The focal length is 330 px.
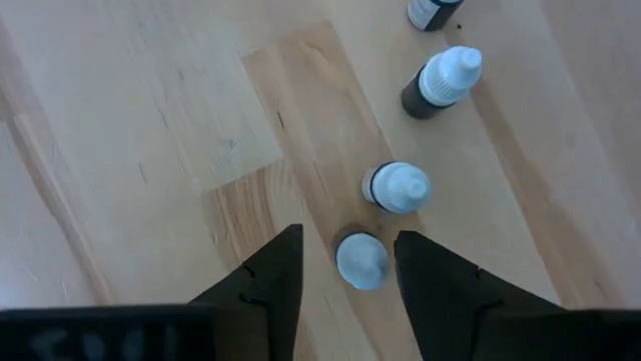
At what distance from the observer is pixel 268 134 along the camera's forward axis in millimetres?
142

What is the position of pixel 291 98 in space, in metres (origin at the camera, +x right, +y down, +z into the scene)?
(-0.014, -0.037, 0.142)

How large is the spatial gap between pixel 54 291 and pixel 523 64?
23.0 centimetres

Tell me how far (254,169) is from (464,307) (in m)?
0.101

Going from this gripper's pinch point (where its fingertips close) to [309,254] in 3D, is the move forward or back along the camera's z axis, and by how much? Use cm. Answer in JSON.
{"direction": "forward", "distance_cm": 3.2}

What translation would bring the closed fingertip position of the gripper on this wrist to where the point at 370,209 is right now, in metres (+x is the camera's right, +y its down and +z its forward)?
(0.010, -0.008, 0.033)

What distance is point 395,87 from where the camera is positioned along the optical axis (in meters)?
0.144

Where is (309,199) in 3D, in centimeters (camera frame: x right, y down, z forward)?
(-0.6, 0.7, 14.2)

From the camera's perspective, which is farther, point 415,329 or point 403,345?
point 403,345

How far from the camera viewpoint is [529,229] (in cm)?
14.5

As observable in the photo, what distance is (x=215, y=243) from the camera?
0.140 m

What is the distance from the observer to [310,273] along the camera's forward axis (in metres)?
0.141

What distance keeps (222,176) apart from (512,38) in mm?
144

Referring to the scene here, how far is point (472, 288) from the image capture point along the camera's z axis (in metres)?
0.066

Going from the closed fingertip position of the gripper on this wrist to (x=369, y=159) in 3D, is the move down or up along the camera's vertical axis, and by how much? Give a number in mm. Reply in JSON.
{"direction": "up", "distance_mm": 29}

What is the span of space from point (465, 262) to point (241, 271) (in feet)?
0.177

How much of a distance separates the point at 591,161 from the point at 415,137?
82 millimetres

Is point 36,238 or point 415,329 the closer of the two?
point 415,329

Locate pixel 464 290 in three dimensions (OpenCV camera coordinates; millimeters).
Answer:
(29, 22, 66)

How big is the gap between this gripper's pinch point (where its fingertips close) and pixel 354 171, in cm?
4.1

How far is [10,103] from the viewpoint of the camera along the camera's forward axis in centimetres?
13.8

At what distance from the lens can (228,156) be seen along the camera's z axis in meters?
0.141

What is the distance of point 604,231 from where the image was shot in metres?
0.146

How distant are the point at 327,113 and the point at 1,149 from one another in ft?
0.463
